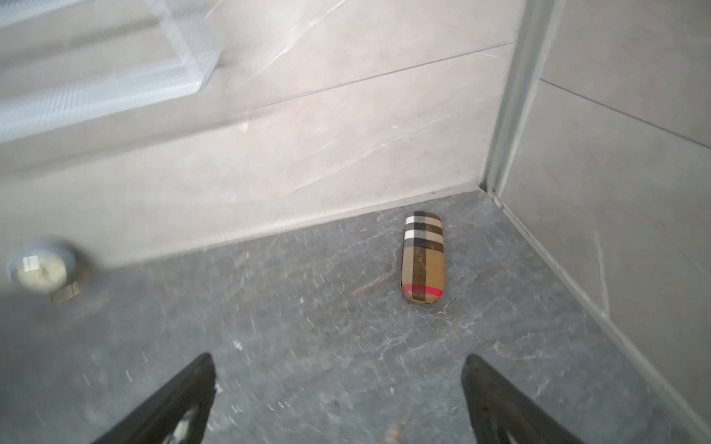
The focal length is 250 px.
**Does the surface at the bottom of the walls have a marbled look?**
Yes, it is dark grey with pale veins.

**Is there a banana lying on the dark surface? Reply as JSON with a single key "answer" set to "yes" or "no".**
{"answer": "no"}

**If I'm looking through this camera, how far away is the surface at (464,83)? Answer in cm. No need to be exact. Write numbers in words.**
Forty-one centimetres

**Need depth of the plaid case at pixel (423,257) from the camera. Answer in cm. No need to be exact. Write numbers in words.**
Thirty-six centimetres

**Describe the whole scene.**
A tan plaid item with black, white and red bands lies on a dark grey, marbled surface near a corner between pale tiled walls. A blurry round object sits off to the left, and part of a clear or whitish frame-like object shows at the upper left. Two dark gripper fingers reach in from the bottom edge.

